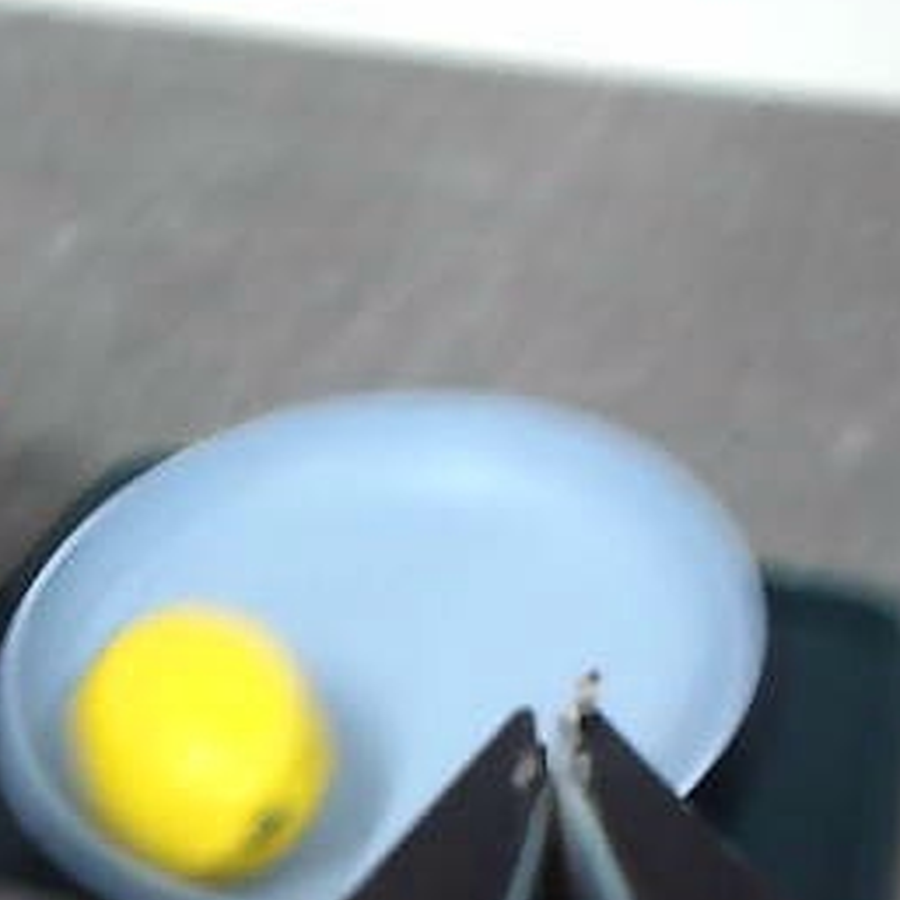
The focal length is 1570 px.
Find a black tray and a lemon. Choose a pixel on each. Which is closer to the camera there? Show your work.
Black tray: at (824, 733), depth ≈ 42.2 cm
Lemon: at (204, 740), depth ≈ 35.4 cm
Comparison: 35.4 < 42.2
Closer to the camera: lemon
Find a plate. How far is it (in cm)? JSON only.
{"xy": [460, 558], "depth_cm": 46.8}
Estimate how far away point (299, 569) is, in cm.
46.4
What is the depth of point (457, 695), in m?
0.428
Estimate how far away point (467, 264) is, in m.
0.628
